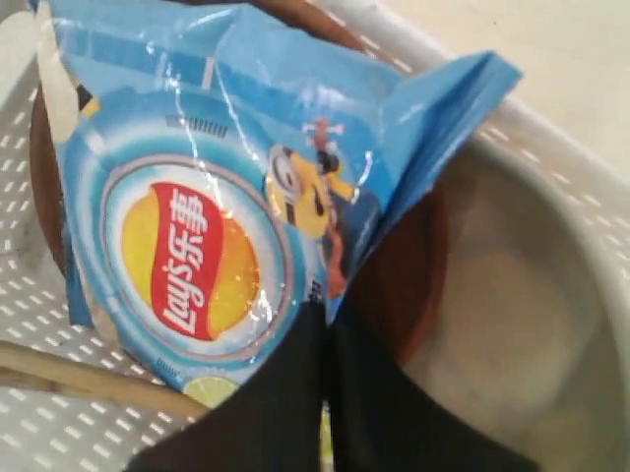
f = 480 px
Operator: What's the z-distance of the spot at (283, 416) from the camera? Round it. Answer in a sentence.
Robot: The distance between the lens and the spot at (283, 416) is 7 centimeters.
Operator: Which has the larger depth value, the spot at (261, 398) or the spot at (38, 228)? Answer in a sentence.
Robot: Of the spot at (261, 398) and the spot at (38, 228), the more distant from the viewpoint is the spot at (38, 228).
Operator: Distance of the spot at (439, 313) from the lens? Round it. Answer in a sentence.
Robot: Looking through the camera, the spot at (439, 313) is about 20 centimeters away.
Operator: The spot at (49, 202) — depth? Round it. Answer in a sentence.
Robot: The depth of the spot at (49, 202) is 18 centimeters.
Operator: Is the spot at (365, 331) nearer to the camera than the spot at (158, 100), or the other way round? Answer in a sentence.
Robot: Of the spot at (158, 100) and the spot at (365, 331), the one in front from the camera's view is the spot at (365, 331).
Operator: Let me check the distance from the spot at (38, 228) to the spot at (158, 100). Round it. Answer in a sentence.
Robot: Measured in 3D, the distance from the spot at (38, 228) to the spot at (158, 100) is 11 centimeters.
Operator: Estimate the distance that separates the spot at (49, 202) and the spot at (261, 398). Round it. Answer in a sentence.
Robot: The spot at (49, 202) and the spot at (261, 398) sit about 14 centimeters from each other.
